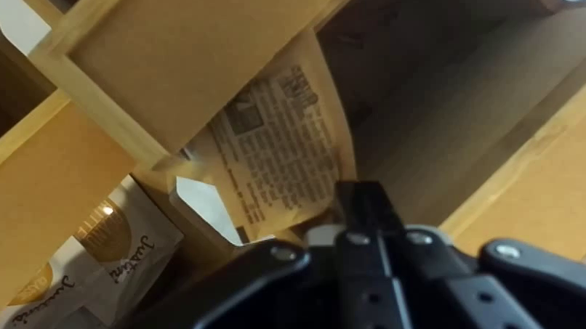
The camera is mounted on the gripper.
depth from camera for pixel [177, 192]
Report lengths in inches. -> 12.3
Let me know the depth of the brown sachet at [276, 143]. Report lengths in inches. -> 7.0
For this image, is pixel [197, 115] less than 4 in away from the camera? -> No
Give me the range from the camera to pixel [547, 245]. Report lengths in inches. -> 7.7
